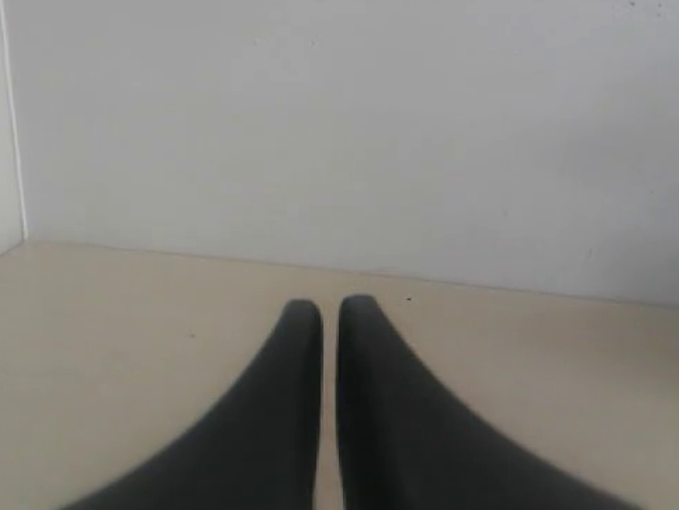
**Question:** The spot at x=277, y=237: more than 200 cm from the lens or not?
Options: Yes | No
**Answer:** No

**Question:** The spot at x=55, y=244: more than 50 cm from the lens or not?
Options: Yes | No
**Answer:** Yes

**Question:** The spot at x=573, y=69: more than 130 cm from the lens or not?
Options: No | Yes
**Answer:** No

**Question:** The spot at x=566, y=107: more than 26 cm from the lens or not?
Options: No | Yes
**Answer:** Yes

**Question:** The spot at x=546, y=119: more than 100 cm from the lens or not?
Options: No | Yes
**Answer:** No

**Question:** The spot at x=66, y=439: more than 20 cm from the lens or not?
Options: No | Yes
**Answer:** Yes

